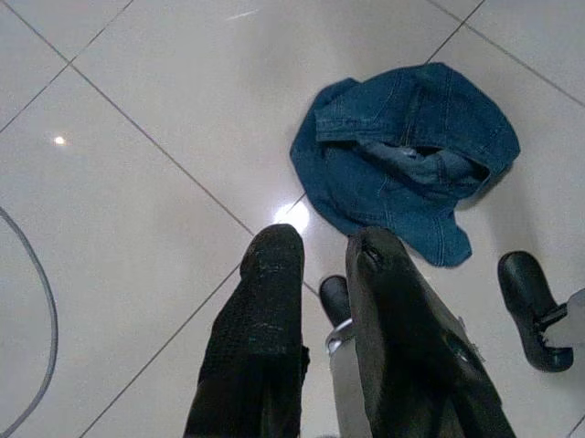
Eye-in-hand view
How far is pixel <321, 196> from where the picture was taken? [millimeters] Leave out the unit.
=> 680
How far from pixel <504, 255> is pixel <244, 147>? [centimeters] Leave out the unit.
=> 52.7
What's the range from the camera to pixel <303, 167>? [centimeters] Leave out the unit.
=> 69.6
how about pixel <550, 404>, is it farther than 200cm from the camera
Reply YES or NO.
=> NO.
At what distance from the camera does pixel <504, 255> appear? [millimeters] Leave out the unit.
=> 675
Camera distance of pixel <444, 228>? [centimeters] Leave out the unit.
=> 63.7
